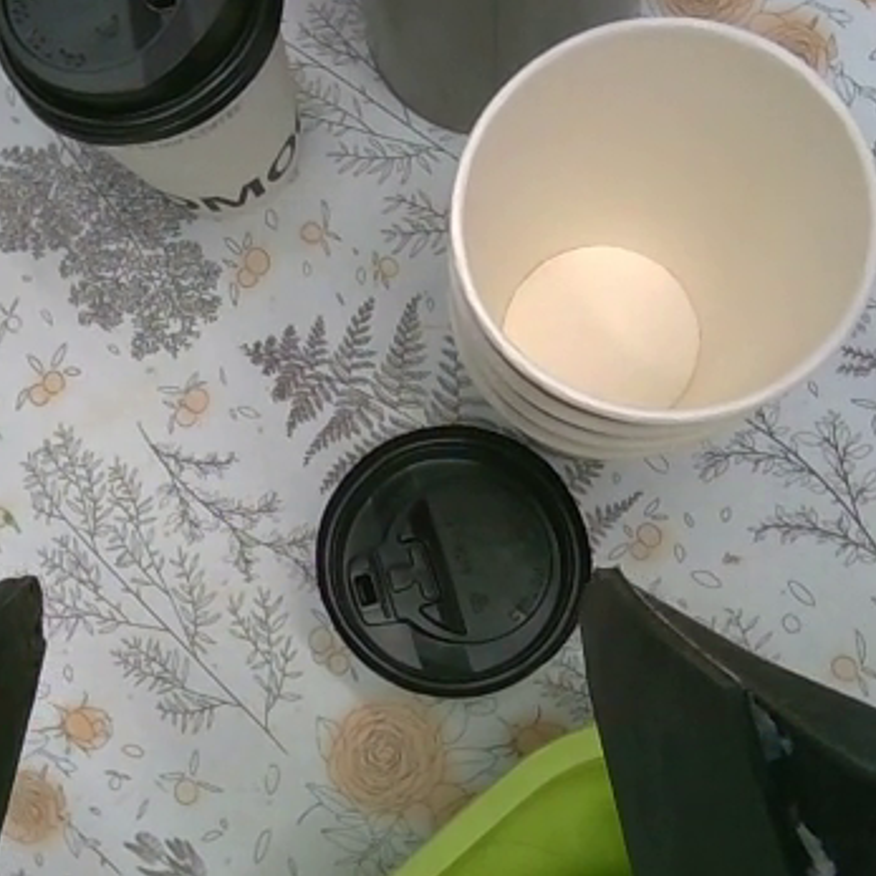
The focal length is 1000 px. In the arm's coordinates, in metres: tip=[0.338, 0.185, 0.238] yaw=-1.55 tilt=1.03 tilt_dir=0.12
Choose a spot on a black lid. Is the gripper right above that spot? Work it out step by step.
Black lid: at (453, 544)
Spot straight below the gripper: (419, 614)
Error right in the picture ≈ 0.013 m
Error up in the picture ≈ 0.025 m
Picture right, in the arm's axes = (cos(yaw), sin(yaw)) = (cos(-1.55), sin(-1.55)) = (0.021, -1.000)
Picture up, in the arm's axes = (-sin(yaw), cos(yaw)) = (1.000, 0.021)
Move = error right · picture right + error up · picture up = 0.013 · (0.021, -1.000) + 0.025 · (1.000, 0.021) = (0.025, -0.012) m
Target = tip + move = (0.338, 0.185) + (0.025, -0.012) = (0.363, 0.173) m
Distance to move = √(0.025² + (-0.012)²) = 0.028 m
Lined up (within 0.02 m)? 0.028 ≥ 0.02, so no
